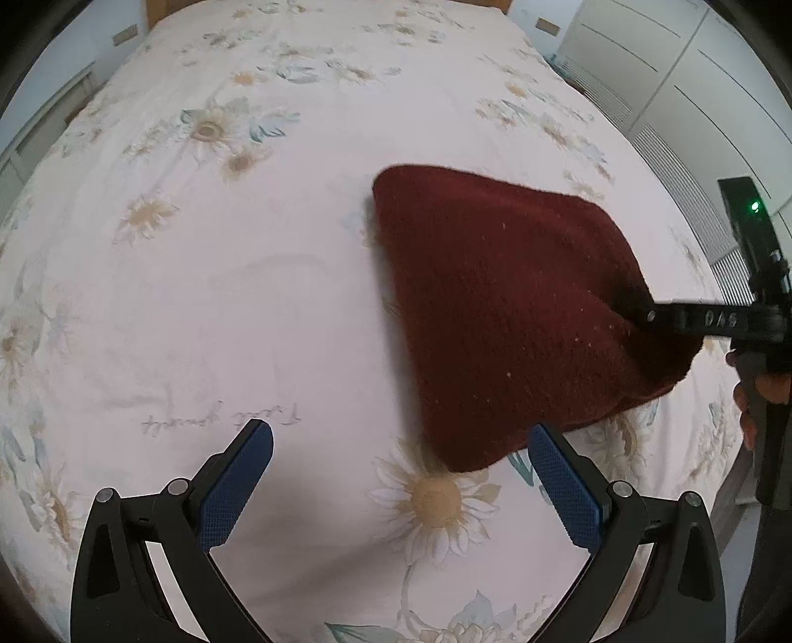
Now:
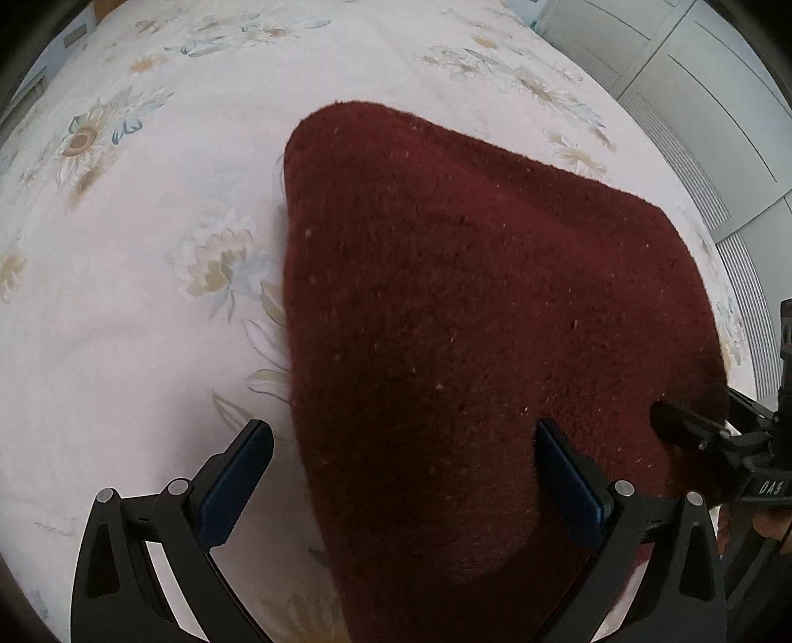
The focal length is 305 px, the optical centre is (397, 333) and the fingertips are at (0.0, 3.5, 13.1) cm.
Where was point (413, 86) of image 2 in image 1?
[473, 139]
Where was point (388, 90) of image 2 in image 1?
[458, 142]
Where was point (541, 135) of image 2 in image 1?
[559, 173]
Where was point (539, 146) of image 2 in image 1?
[556, 182]
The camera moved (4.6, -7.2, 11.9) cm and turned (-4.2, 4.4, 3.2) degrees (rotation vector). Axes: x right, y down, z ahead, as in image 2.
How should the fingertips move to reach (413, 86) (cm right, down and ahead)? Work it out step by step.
In image 1: (473, 139)
Lens distortion: too large to triangulate
Depth by eye ~ 19.5 cm
Right of the camera ~ 1.3 cm
Down from the camera ~ -20.9 cm
From the fingertips = (right, down, depth) - fingertips = (1.3, -20.9, 19.5) - (0.0, 3.5, 13.1) = (1.3, -24.4, 6.4) cm
Between the fingers? no
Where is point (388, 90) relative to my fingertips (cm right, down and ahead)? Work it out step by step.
In image 1: (458, 142)
Lens distortion: too large to triangulate
Depth by eye ~ 18.5 cm
Right of the camera ~ -0.7 cm
Down from the camera ~ -19.3 cm
From the fingertips = (right, down, depth) - fingertips = (-0.7, -19.3, 18.5) - (0.0, 3.5, 13.1) = (-0.7, -22.8, 5.4) cm
Between the fingers? no
